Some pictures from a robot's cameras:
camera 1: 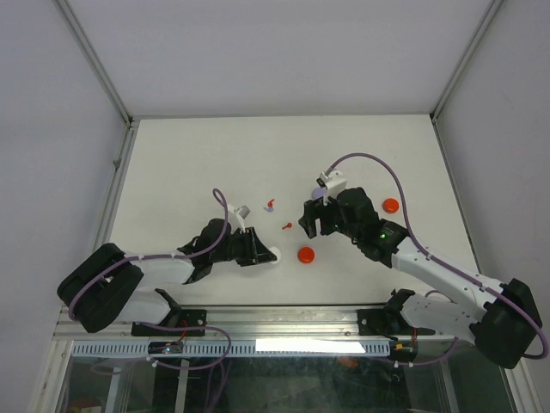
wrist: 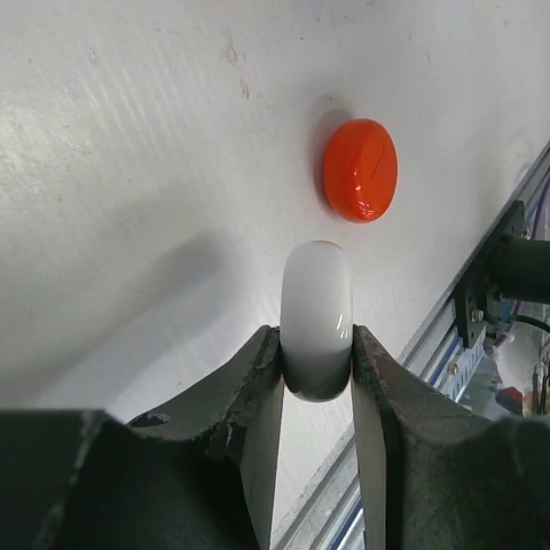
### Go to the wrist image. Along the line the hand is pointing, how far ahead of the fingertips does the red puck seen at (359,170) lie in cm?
The red puck seen at (359,170): 8.5 cm.

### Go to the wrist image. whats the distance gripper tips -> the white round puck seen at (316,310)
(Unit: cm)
3.2 cm.

